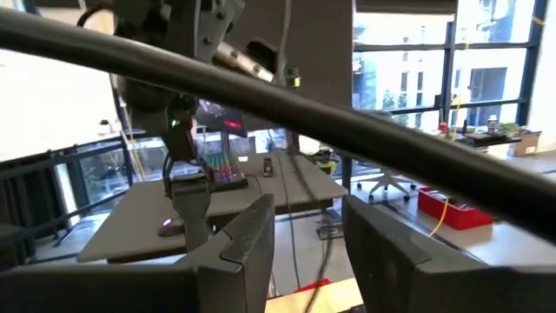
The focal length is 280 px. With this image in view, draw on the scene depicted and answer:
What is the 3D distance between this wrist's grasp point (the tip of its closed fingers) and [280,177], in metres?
0.919

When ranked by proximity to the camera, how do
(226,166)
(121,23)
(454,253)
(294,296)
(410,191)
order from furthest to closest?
1. (410,191)
2. (226,166)
3. (294,296)
4. (121,23)
5. (454,253)

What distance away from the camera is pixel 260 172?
1.076m

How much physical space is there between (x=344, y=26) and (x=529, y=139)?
323.6cm

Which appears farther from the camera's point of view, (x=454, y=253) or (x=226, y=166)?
(x=226, y=166)

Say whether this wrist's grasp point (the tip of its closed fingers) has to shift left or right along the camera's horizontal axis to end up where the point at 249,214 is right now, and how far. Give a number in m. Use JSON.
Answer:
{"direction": "left", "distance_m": 0.021}

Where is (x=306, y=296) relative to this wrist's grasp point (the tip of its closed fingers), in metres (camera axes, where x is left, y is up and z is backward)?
(-0.050, -0.350, -0.627)

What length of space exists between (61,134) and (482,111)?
5035 millimetres

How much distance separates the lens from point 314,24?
3.160 metres

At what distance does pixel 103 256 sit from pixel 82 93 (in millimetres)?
2263

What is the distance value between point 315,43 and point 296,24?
30.1 centimetres

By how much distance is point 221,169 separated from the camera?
3.387 feet

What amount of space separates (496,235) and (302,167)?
7.267 ft

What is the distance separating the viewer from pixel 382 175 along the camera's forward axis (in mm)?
3462

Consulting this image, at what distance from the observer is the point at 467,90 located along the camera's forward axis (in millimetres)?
3882

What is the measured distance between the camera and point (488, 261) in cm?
205.6

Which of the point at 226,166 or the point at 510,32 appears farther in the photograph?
the point at 510,32

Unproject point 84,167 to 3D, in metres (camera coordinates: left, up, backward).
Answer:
(1.950, -0.101, -2.722)

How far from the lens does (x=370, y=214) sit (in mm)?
85

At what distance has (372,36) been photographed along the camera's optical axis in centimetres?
344.2

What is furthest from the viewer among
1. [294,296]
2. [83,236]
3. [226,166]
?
[83,236]

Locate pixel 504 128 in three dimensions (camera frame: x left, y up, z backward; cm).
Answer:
(-194.5, 25.4, -244.4)

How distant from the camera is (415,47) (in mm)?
3593

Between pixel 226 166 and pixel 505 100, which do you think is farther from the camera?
pixel 505 100

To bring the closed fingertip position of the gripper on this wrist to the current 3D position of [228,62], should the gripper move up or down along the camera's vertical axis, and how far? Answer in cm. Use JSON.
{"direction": "up", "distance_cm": 8.6}

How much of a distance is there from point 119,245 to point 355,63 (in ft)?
10.987

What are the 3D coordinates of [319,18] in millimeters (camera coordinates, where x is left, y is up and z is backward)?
(-405, 1567, -3161)
